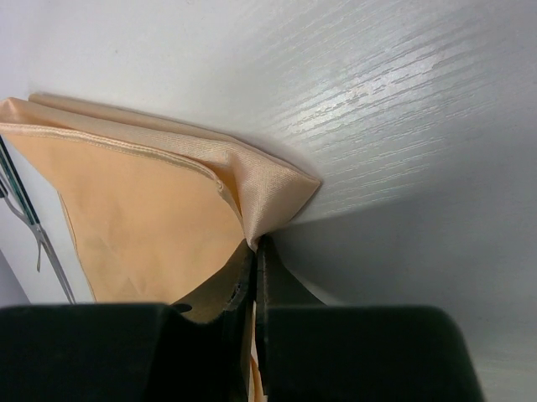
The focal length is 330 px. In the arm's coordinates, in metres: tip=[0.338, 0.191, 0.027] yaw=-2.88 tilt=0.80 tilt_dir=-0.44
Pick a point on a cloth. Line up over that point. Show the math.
Cloth: at (163, 197)
Going straight down, the gripper lands at: (261, 244)
Error right in the picture: about -0.067 m
Error up in the picture: about 0.009 m
Picture right, in the arm's axes = (cos(yaw), sin(yaw)) = (cos(-2.88), sin(-2.88)) = (-0.966, -0.259)
Picture up, in the arm's axes = (-sin(yaw), cos(yaw)) = (0.259, -0.966)
Move = error right * picture right + error up * picture up = -0.067 * (-0.966, -0.259) + 0.009 * (0.259, -0.966) = (0.067, 0.009) m
Target = tip + move = (0.338, 0.191) + (0.067, 0.009) = (0.405, 0.200) m
Length of the move = sqrt(0.067^2 + 0.009^2) = 0.068 m
Lined up to begin with (within 0.02 m)? 0.068 >= 0.02, so no
